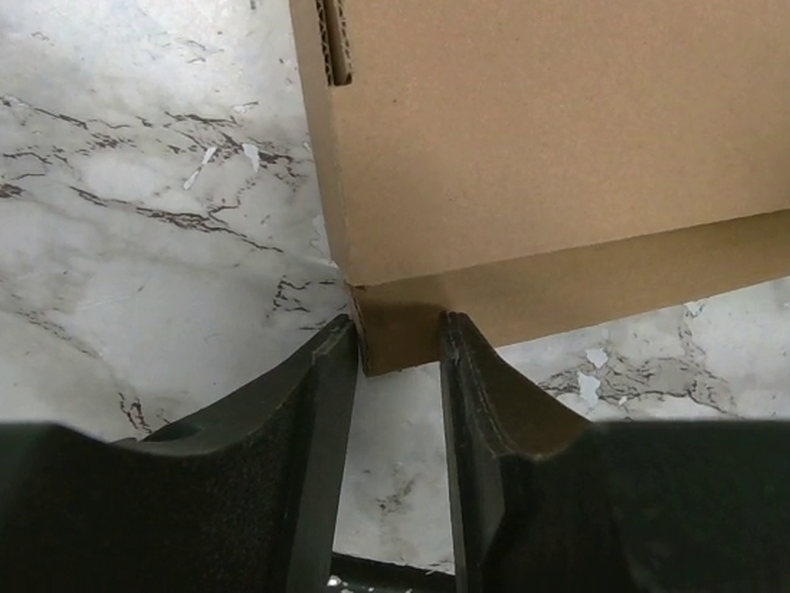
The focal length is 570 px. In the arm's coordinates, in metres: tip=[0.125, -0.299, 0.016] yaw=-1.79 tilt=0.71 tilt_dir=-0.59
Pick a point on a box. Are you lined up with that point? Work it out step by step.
Box: pixel (590, 111)
Where the gripper would land, going straight down: (395, 321)
Error right in the picture ≈ 0.037 m
Error up in the picture ≈ 0.053 m
Picture right, in the arm's axes = (cos(yaw), sin(yaw)) = (cos(-1.79), sin(-1.79)) = (-0.217, -0.976)
Picture up, in the arm's axes = (-sin(yaw), cos(yaw)) = (0.976, -0.217)
Move = error right × picture right + error up × picture up = 0.037 × (-0.217, -0.976) + 0.053 × (0.976, -0.217) = (0.044, -0.048) m
Target = tip + move = (0.125, -0.299) + (0.044, -0.048) = (0.169, -0.347) m
Distance to move = √(0.044² + (-0.048)²) = 0.065 m
Lined up (within 0.02 m)? 0.065 ≥ 0.02, so no
